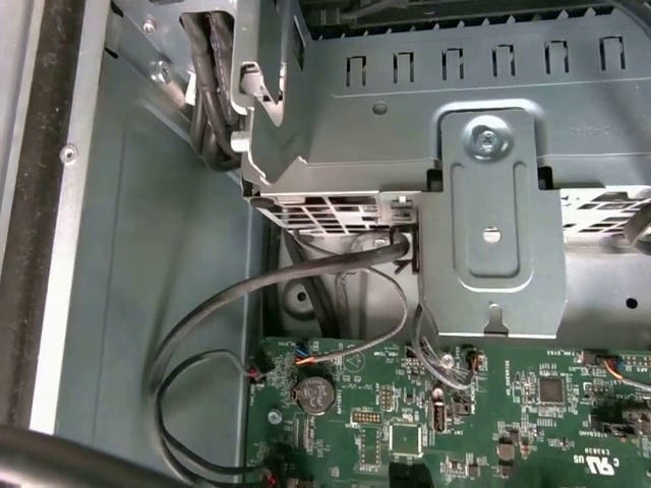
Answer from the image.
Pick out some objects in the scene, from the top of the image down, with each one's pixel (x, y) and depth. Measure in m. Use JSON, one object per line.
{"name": "silver screw", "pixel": [149, 26], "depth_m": 0.132}
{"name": "black cable", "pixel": [221, 35], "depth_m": 0.130}
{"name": "black cable", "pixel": [200, 48], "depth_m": 0.131}
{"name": "silver screw", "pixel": [161, 73], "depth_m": 0.143}
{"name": "black cable", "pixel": [198, 124], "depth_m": 0.155}
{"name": "silver screw", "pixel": [487, 140], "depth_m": 0.149}
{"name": "silver screw", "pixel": [68, 155], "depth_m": 0.100}
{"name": "gray metal enclosure", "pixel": [145, 233], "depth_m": 0.140}
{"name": "metal bracket", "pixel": [492, 254], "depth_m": 0.142}
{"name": "black cable", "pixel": [362, 259], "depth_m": 0.149}
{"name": "black cable", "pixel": [324, 314], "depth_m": 0.238}
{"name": "silver screw", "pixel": [447, 360], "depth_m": 0.213}
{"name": "green circuit board", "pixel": [529, 417], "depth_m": 0.205}
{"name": "silver screw", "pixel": [275, 417], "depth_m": 0.223}

